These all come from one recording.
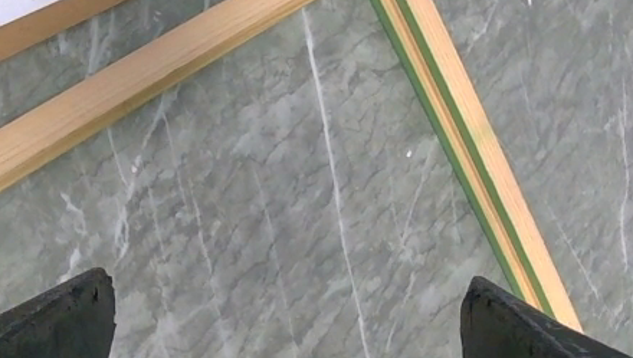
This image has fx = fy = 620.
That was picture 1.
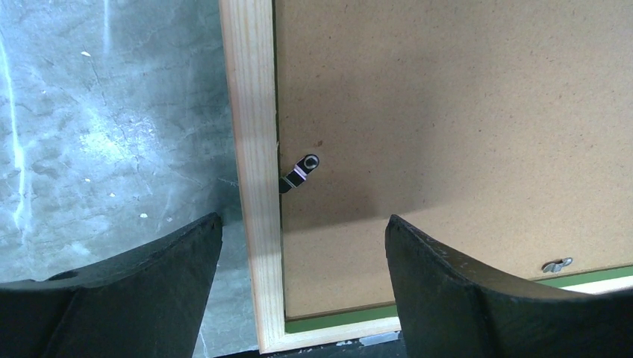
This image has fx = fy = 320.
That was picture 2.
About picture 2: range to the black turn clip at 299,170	13.9 cm
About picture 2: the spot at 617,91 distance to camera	14.8 cm
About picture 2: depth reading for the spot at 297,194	14.6 cm
